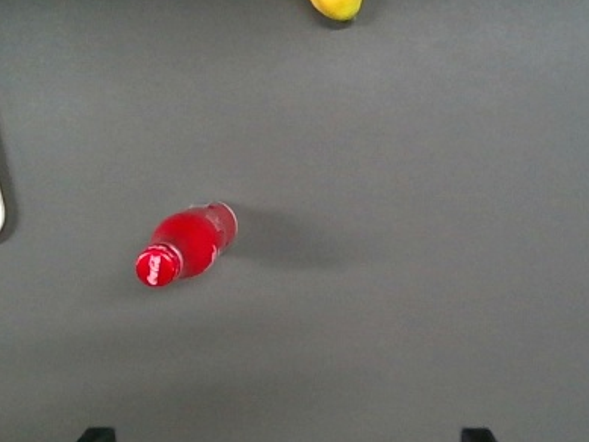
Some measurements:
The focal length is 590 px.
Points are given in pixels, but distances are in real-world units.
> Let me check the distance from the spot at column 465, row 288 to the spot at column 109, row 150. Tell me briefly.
roughly 376 mm
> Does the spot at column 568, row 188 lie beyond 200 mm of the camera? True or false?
True.
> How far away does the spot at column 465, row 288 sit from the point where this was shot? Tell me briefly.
About 581 mm from the camera.
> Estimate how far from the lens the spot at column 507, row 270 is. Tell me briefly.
About 577 mm.
